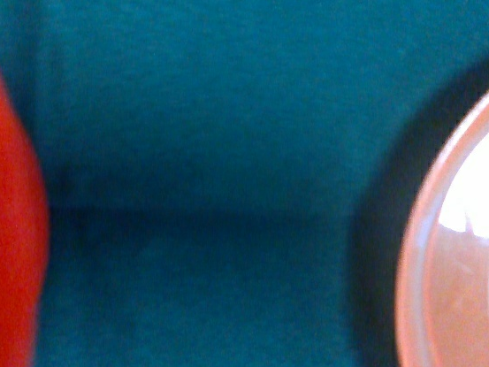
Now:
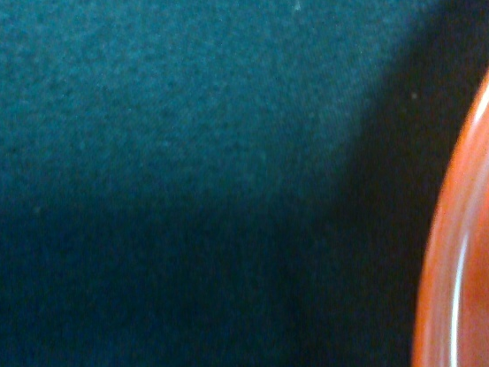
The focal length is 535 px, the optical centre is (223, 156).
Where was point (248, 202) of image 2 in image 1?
[347, 139]
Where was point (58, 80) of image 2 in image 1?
[272, 58]
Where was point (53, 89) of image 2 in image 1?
[269, 62]
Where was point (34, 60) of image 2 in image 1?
[264, 46]
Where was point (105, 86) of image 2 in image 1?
[294, 66]
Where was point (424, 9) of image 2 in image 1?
[457, 68]
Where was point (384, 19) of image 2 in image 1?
[437, 69]
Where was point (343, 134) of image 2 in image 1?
[402, 119]
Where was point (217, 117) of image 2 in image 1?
[343, 95]
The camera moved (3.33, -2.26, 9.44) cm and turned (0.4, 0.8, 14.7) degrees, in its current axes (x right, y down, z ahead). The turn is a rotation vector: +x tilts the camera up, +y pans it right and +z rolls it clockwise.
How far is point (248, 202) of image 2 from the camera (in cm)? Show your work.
Same point in image 1: (347, 139)
Lens distortion: small
Without the rotation = (347, 139) rotated by (-0.4, -0.8, -14.7) degrees = (331, 113)
Disparity in y = 113 − 202 = -89 px
Pixels from centre = 113 − 156 = -43 px
Depth = (focal length × move down − pixels from centre × move ahead) / disparity = (535 × (-2.26) − (-43) × 9.44) / (-89) = (-1209.1 − (-405.92)) / (-89) = -803.18 / (-89) = 9.0 cm
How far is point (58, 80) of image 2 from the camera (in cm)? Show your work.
Same point in image 1: (272, 58)
Lens distortion: small
Without the rotation = (272, 58) rotated by (-0.4, -0.8, -14.7) degrees = (239, 54)
Disparity in x = 239 − 58 = 181 px
Pixels from centre = 239 − 223 = 16 px
Depth = (focal length × move right − pixels from centre × move ahead) / disparity = (535 × 3.33 − 16 × 9.44) / 181 = (1781.55 − 151.04) / 181 = 1630.51 / 181 = 9.0 cm
